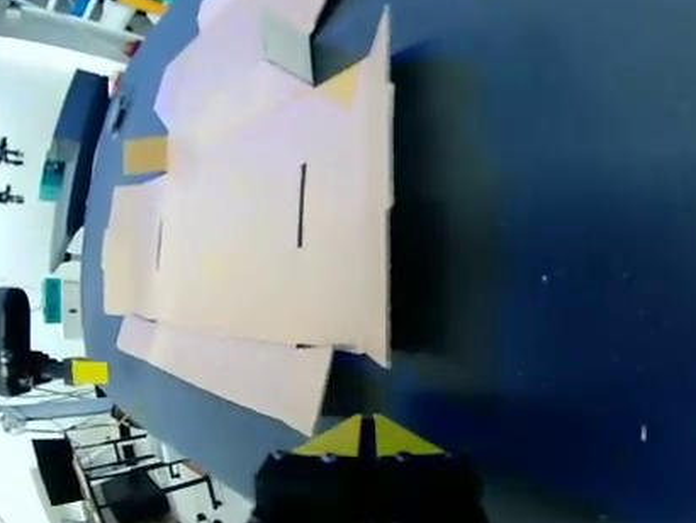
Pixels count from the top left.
Relative to the camera, the spot at (x=576, y=427) is deeper than the spot at (x=289, y=467) by 0.027 metres.
The spot at (x=367, y=65) sits 0.157 metres from the camera.
From the camera, the spot at (x=202, y=102) is more distant than the spot at (x=576, y=189) by 0.170 metres.
